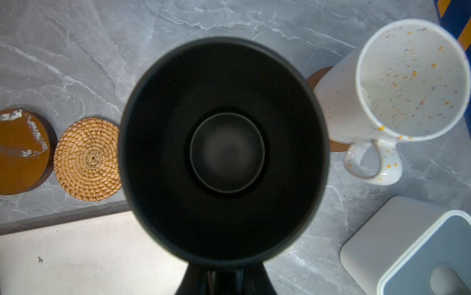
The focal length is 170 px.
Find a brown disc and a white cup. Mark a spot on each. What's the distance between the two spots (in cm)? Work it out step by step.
Brown disc: at (85, 156), depth ≈ 22.9 cm
White cup: at (393, 95), depth ≈ 18.2 cm
Gap across the image ≈ 38.5 cm
Depth gap = 22.9 - 18.2 = 4.7 cm
Total distance = sqrt(gap across the image^2 + depth gap^2) = sqrt(38.5^2 + 4.7^2) = 38.8 cm
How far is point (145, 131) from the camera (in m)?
0.076
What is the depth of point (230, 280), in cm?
6.2
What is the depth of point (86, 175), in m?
0.228
